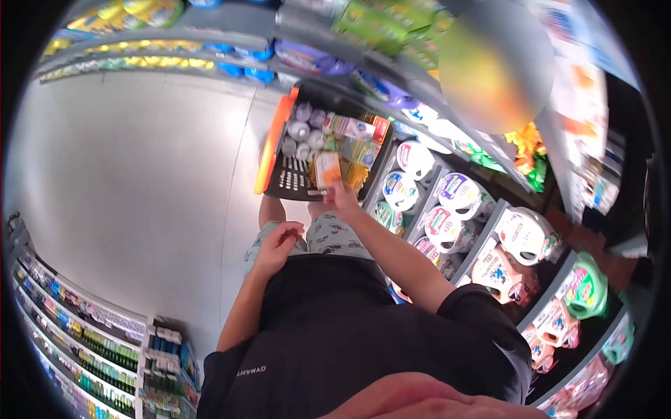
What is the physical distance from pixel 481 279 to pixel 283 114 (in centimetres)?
90.8

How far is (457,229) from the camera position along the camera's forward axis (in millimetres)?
893

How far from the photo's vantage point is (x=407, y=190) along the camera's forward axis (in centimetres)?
117.3

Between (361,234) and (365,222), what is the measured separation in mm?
32

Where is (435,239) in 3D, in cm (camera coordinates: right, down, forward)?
(52.8, 16.7, 101.1)

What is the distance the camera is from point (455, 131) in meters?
0.791

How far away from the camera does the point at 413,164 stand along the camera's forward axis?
117.3 centimetres

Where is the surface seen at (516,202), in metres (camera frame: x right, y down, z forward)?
(1.218, -0.034, 1.043)

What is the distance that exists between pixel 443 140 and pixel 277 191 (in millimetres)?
770

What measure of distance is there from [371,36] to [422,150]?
3.234 ft

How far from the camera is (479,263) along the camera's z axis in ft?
2.306

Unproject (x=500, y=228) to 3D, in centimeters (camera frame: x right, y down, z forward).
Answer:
(65.2, 8.2, 65.0)

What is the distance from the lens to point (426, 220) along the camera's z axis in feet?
3.392

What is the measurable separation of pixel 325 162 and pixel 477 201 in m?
0.674

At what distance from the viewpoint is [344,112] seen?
2.992 feet

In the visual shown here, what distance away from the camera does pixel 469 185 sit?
84.3 centimetres

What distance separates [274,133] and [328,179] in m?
0.238

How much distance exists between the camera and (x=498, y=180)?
1.058 m
